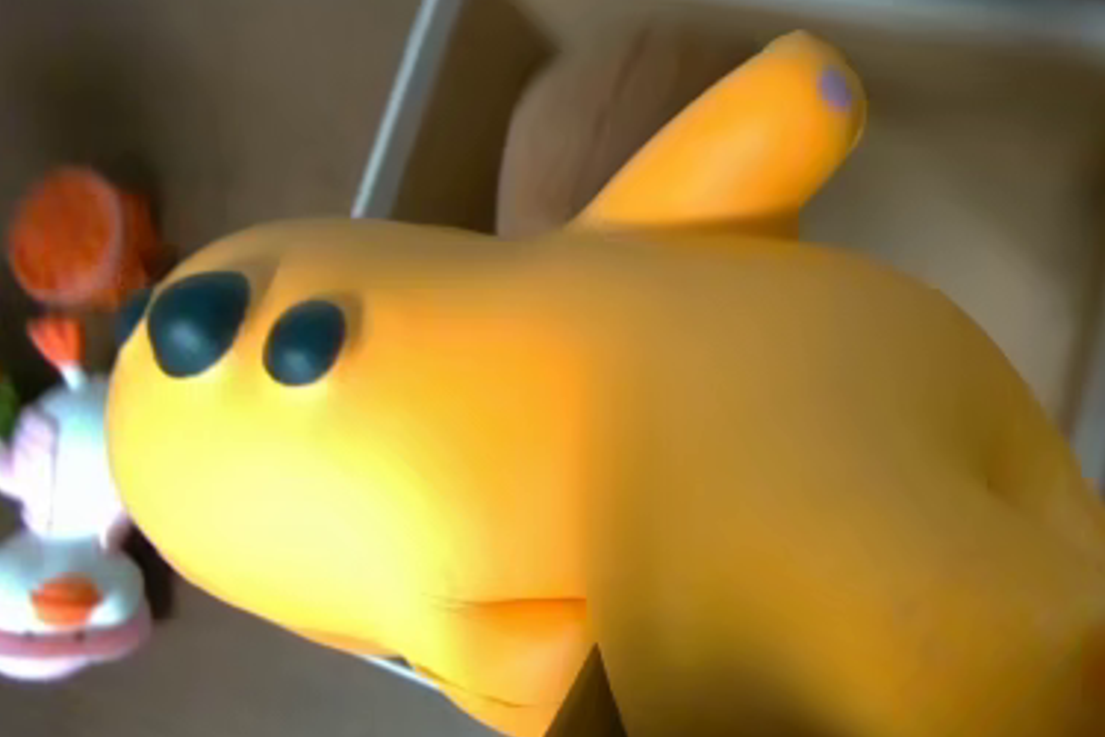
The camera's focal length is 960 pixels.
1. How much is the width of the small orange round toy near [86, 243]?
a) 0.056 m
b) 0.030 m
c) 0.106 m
a) 0.056 m
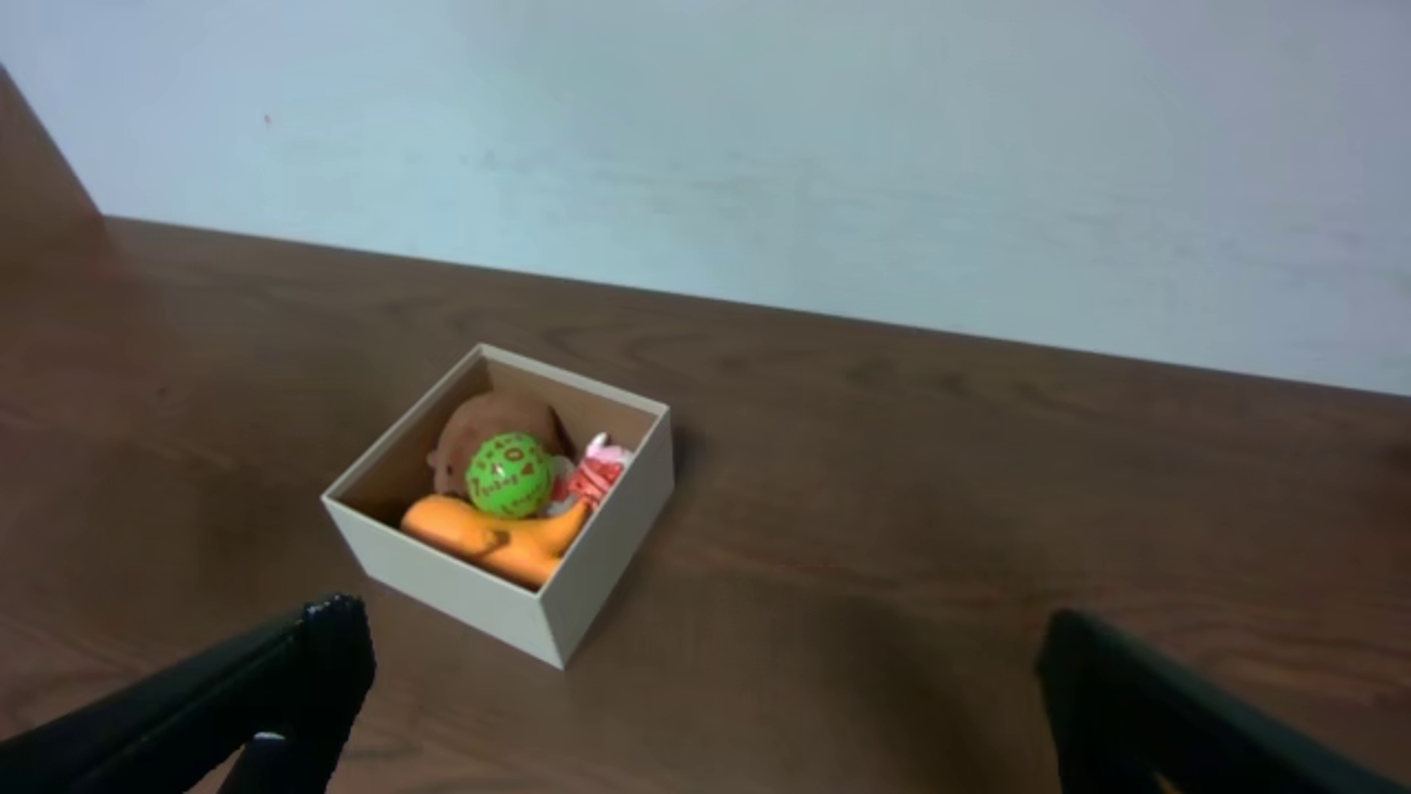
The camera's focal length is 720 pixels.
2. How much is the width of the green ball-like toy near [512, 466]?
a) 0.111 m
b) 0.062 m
b) 0.062 m
